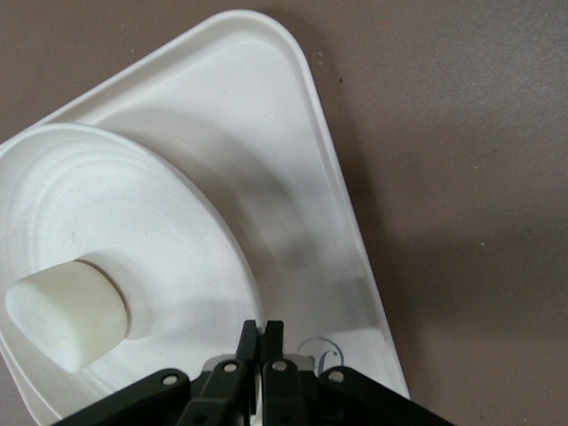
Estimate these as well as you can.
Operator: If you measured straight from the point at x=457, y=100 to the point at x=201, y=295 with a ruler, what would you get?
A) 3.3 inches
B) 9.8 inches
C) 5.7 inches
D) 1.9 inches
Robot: C
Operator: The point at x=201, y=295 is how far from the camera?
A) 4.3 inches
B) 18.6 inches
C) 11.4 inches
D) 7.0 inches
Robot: D
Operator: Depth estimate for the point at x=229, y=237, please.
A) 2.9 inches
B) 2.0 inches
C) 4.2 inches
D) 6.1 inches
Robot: D
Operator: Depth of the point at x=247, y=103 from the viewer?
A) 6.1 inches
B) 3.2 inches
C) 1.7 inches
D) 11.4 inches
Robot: A
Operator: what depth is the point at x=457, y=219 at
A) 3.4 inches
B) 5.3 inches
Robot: B
